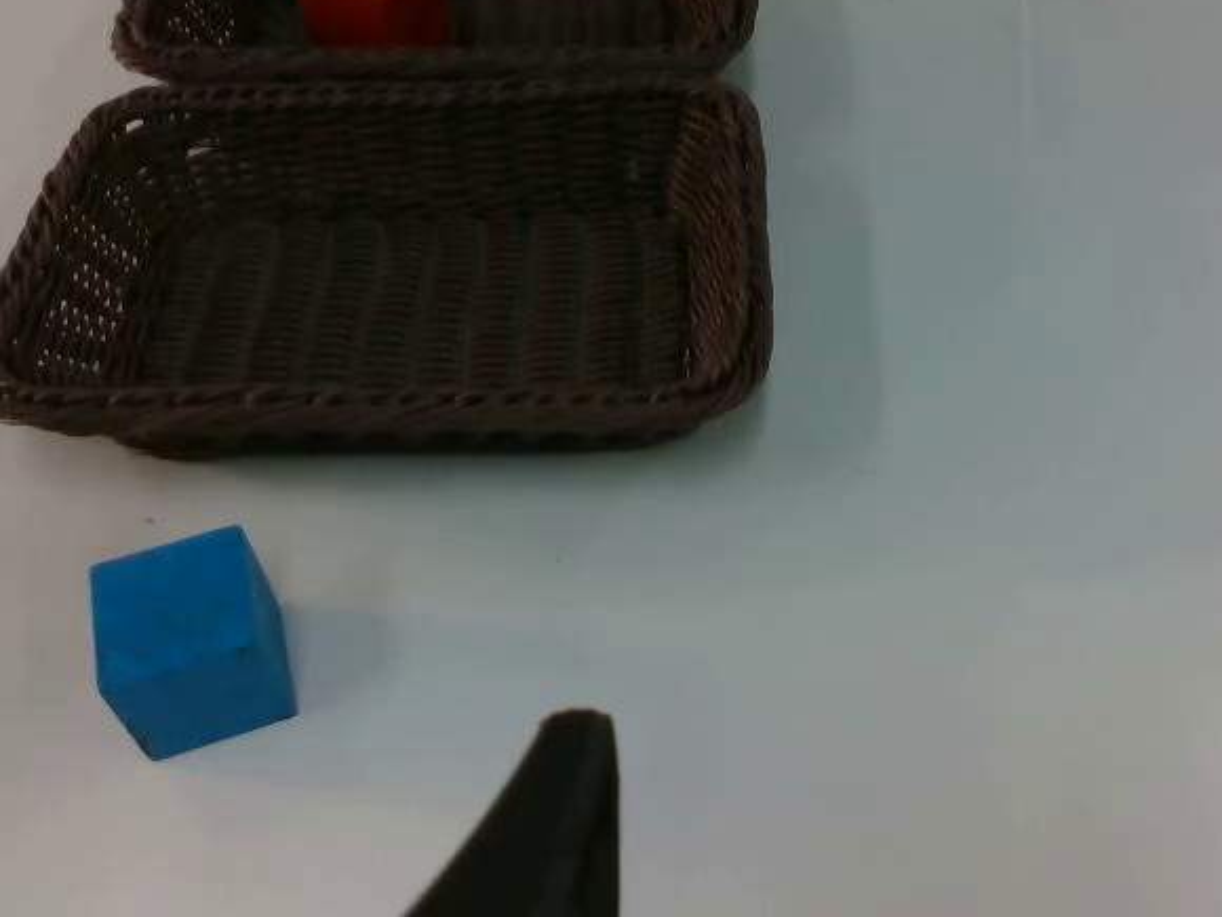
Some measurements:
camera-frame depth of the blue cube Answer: 40.8 centimeters
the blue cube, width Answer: 6.1 centimeters
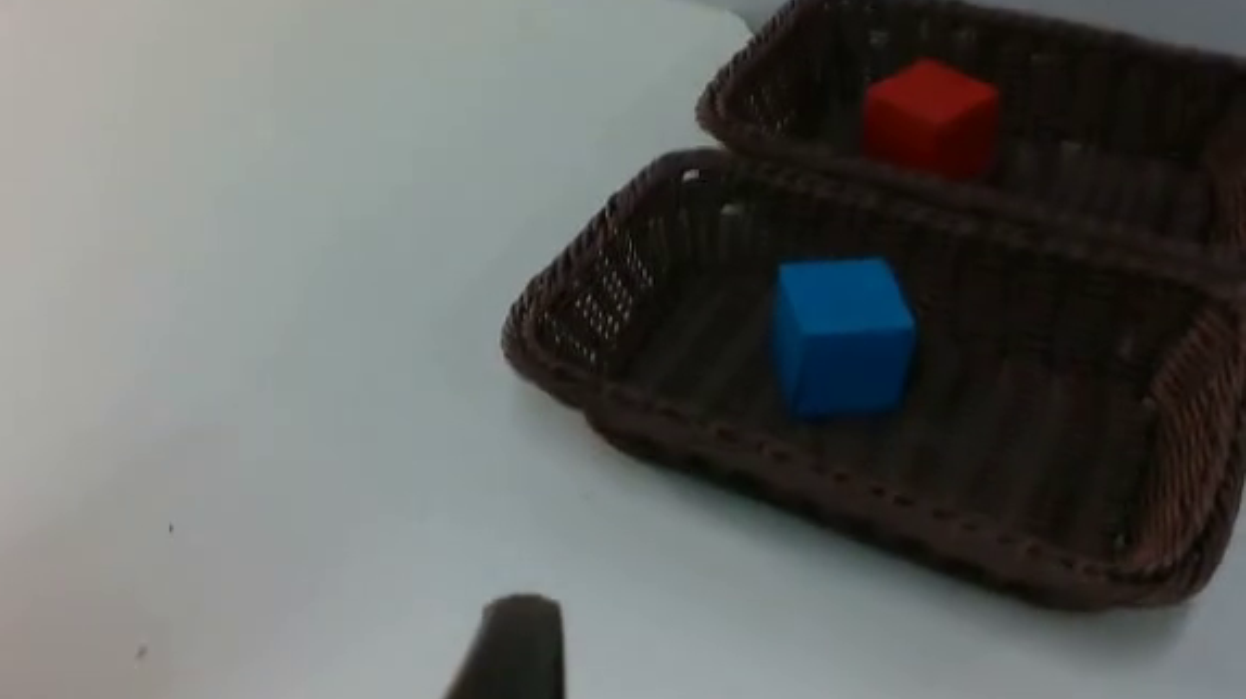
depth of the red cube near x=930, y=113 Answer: 68.6 centimeters
